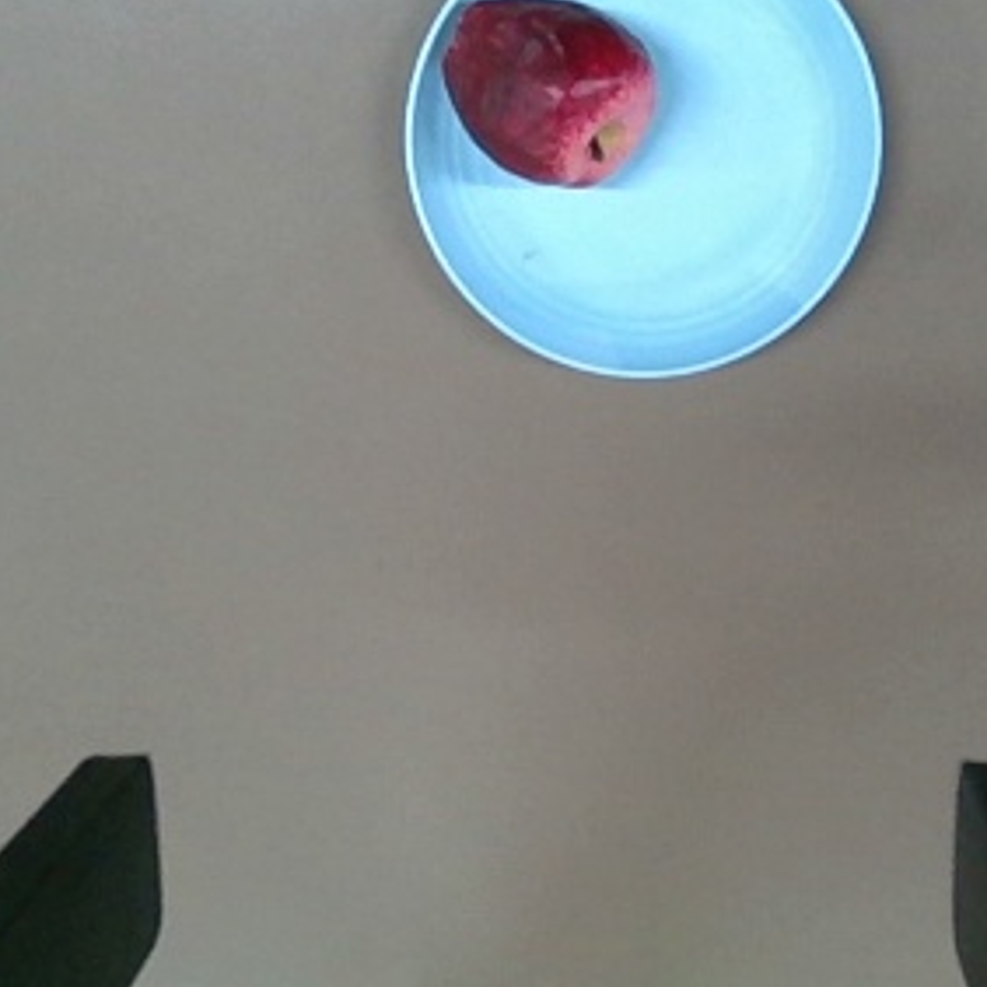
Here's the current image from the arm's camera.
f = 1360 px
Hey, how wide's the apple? About 8.2 cm.
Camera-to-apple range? About 51.1 cm.
